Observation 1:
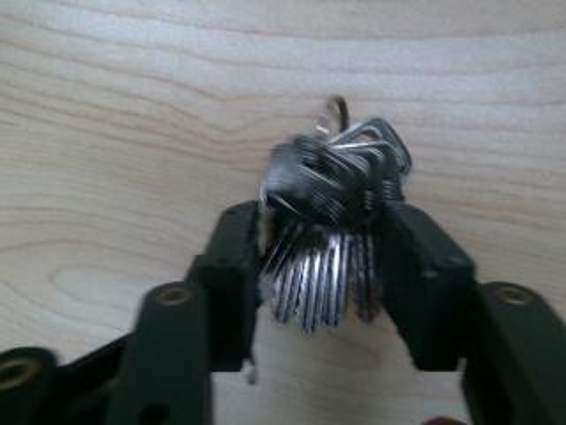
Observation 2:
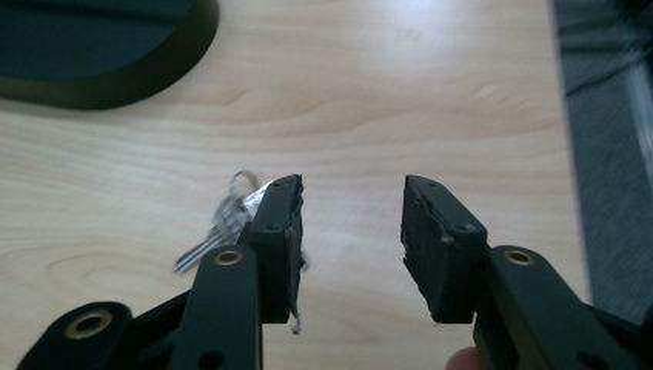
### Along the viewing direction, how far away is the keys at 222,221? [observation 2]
183 millimetres

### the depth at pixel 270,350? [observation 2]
157 millimetres

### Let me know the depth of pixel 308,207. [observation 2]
184 millimetres

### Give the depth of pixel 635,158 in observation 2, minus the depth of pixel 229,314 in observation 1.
752 millimetres

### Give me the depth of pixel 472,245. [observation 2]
72 millimetres

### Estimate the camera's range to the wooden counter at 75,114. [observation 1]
113 millimetres

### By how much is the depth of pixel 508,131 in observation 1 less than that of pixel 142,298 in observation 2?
66 millimetres

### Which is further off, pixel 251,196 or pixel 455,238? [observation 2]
pixel 251,196

